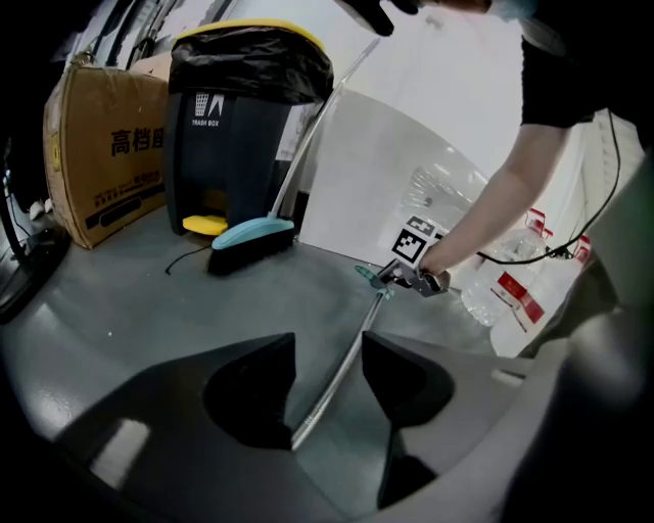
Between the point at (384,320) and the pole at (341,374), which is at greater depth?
The point at (384,320)
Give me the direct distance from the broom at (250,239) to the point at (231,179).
Roughly 14.3 centimeters
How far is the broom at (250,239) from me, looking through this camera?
Roughly 34.1 centimeters
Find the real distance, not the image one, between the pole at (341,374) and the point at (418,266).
Roughly 23.9 centimeters
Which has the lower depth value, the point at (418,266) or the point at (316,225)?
The point at (418,266)
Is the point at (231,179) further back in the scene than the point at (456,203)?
Nope
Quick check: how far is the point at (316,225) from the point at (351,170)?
Roughly 20.4 centimeters
